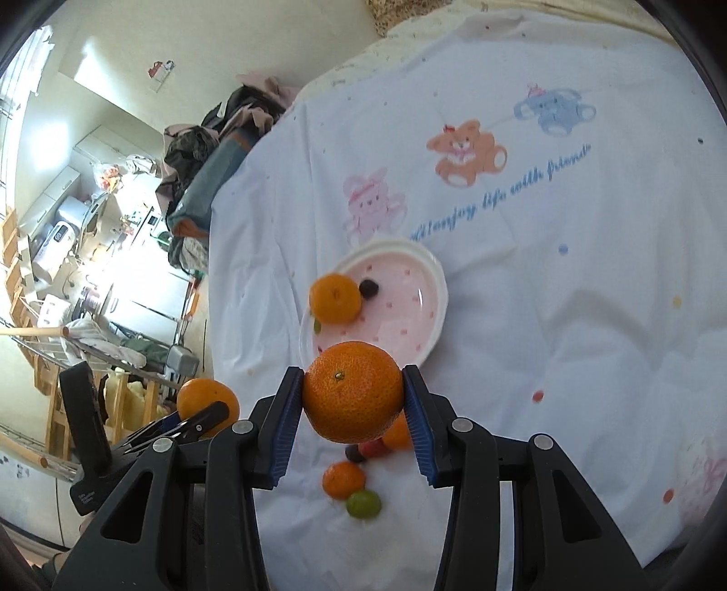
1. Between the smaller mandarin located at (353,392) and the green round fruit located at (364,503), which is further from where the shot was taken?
green round fruit
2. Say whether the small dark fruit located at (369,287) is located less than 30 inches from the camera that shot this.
Yes.
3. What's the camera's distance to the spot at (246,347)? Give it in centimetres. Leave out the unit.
42.3
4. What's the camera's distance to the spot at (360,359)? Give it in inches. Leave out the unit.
4.3
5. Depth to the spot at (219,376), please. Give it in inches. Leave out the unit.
17.9
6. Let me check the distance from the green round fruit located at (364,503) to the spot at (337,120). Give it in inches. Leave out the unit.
28.2
